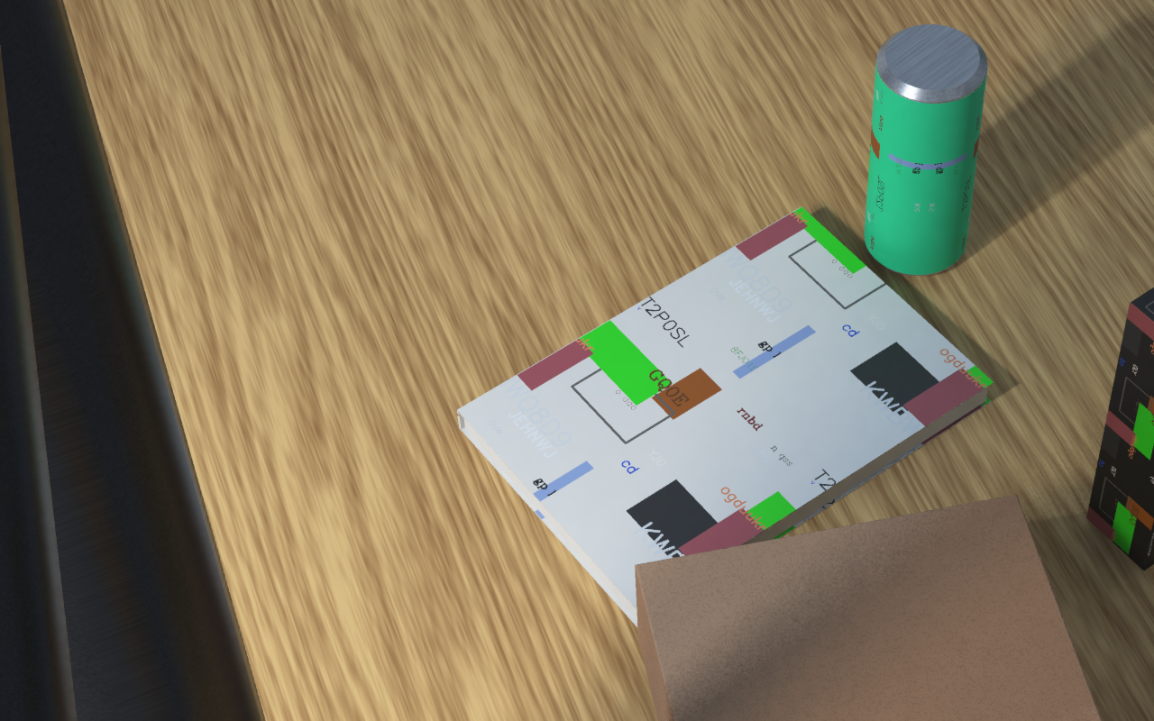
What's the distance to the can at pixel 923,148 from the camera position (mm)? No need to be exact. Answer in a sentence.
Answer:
The estimated depth of the can at pixel 923,148 from the camera is 1194 mm.
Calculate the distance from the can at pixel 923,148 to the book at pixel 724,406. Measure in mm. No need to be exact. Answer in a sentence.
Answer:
Measured in 3D, the distance from the can at pixel 923,148 to the book at pixel 724,406 is 157 mm.
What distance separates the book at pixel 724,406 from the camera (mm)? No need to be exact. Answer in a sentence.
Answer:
In camera coordinates, the book at pixel 724,406 has a depth of 1205 mm.
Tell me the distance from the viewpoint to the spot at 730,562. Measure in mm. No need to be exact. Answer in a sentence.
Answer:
The depth of the spot at 730,562 is 1091 mm.
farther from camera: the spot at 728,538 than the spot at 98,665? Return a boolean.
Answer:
true
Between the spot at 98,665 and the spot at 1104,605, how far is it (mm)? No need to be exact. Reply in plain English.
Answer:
Straight-line distance, the spot at 1104,605 to the spot at 98,665: 573 mm.
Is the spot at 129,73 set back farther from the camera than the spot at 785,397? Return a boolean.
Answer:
true
